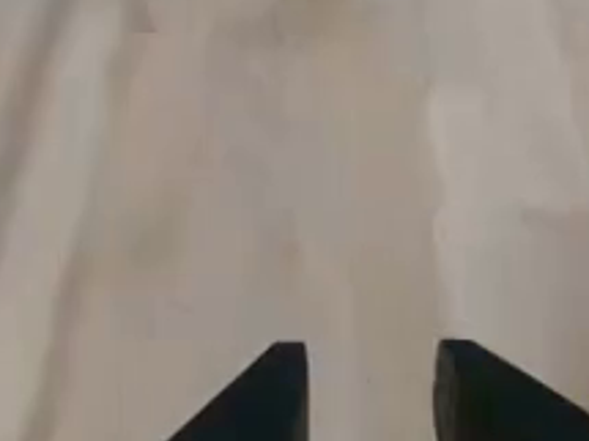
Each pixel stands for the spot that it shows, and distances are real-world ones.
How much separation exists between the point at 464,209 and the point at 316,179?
0.275 feet

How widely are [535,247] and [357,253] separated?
0.312ft

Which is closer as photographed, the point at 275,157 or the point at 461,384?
the point at 461,384

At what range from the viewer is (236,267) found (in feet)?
1.507

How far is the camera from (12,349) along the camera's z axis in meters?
0.423

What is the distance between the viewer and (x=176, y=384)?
0.414 metres

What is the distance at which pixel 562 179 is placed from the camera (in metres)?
0.504

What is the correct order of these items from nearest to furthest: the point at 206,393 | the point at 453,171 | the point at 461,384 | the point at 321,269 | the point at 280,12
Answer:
1. the point at 461,384
2. the point at 206,393
3. the point at 321,269
4. the point at 453,171
5. the point at 280,12

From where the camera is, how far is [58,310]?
0.439 meters

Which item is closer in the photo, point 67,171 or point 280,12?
point 67,171

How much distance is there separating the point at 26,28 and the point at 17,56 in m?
0.029

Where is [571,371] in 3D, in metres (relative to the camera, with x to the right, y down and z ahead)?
(0.132, 0.072, 0.423)

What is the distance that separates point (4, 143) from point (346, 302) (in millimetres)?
224

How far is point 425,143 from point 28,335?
247mm

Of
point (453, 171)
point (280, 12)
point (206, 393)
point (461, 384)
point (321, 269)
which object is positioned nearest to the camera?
point (461, 384)

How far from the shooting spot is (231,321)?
1.433 ft

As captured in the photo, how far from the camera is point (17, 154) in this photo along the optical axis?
0.506 metres

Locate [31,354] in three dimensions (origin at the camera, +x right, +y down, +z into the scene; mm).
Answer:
(-127, 65, 423)

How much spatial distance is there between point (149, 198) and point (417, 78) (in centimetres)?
18.9

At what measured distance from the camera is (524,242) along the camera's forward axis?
47.3 centimetres

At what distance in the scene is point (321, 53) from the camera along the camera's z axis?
571 mm

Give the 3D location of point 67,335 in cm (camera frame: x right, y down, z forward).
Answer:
(-11.1, 5.6, 43.0)
